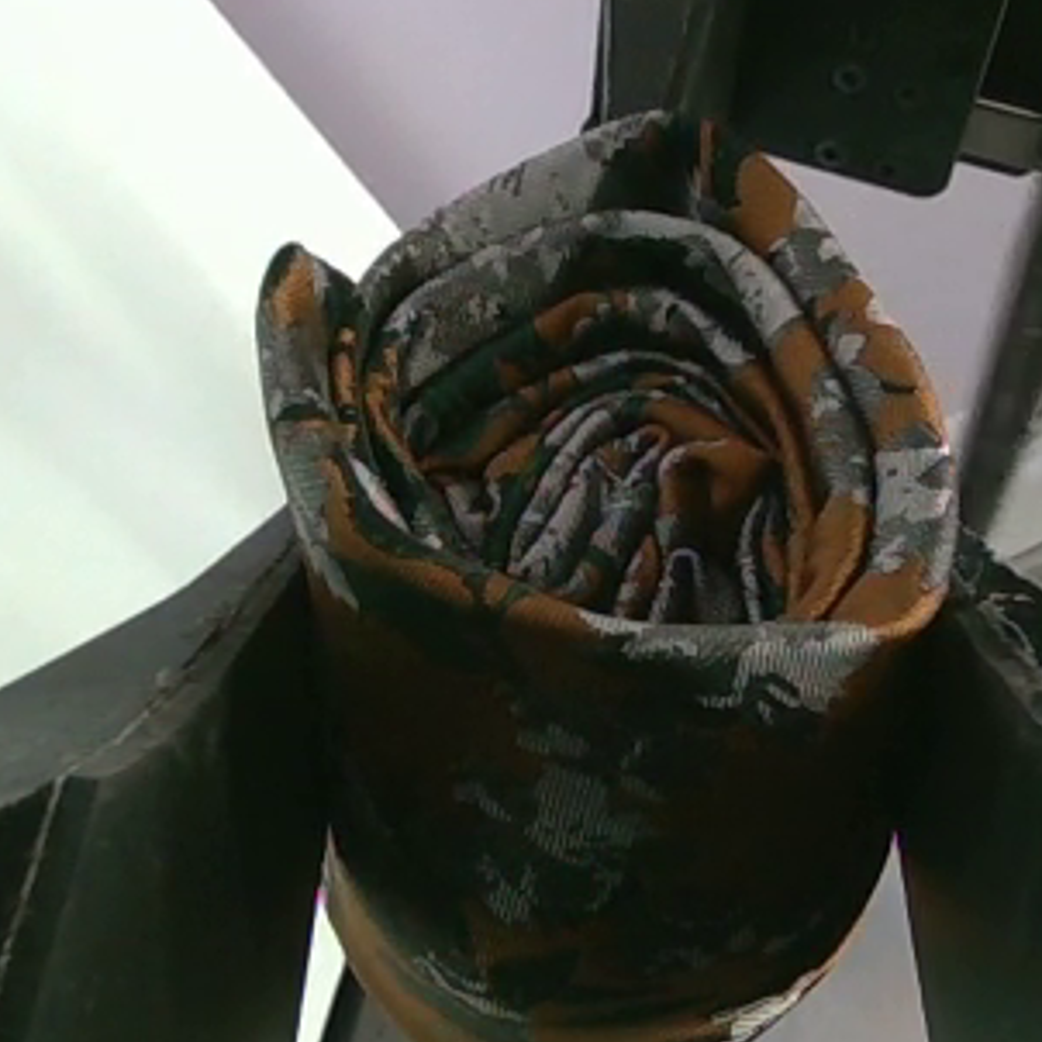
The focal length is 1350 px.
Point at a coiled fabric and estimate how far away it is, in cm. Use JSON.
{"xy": [612, 439], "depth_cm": 11.9}
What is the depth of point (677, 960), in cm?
10.6
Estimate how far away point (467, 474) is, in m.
0.118
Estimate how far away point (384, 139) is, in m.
0.826
